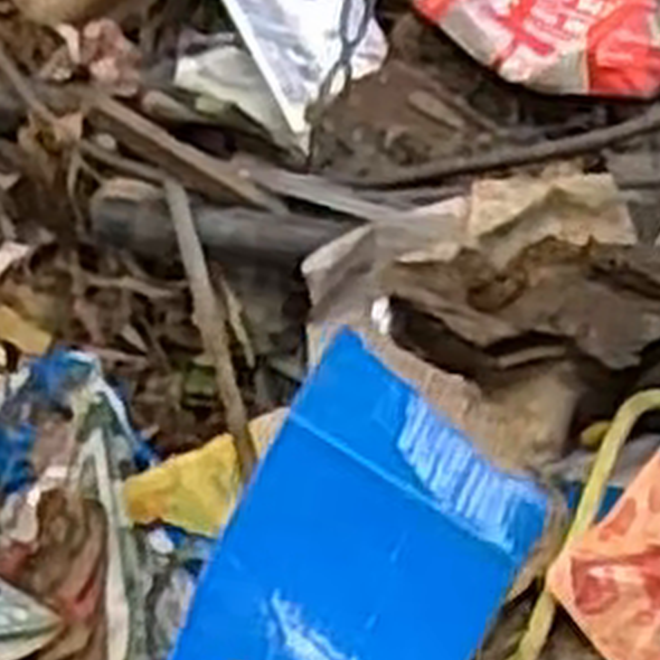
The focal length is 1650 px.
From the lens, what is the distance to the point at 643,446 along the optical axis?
59.0 cm

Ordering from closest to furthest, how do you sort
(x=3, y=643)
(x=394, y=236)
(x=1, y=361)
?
(x=3, y=643)
(x=394, y=236)
(x=1, y=361)

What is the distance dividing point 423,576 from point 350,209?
0.142 metres

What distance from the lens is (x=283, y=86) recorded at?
65.7 cm

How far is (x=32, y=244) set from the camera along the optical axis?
0.694m

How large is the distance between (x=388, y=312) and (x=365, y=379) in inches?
1.23

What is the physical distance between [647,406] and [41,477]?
0.690 feet

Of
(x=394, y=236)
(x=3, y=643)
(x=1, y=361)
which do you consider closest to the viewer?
(x=3, y=643)

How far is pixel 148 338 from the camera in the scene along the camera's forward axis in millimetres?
619

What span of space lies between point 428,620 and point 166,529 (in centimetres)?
9.5

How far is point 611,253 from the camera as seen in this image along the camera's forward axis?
1.878 ft

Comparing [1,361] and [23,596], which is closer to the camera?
[23,596]

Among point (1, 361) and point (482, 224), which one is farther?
point (1, 361)

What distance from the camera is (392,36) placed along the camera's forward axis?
0.707 meters

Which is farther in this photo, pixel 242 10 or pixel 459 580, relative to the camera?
pixel 242 10

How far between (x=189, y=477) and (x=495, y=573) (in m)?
0.109

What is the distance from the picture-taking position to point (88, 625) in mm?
522

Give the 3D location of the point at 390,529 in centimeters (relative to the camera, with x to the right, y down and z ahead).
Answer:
(1.9, 6.4, 52.6)

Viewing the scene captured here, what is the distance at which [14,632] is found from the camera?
1.725 feet

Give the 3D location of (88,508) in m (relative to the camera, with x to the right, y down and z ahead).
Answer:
(-0.078, 0.058, 0.540)

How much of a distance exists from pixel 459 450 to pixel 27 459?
0.153 metres

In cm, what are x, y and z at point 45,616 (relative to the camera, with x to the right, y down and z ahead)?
(-9.1, 9.2, 53.1)

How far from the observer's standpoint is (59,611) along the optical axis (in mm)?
530
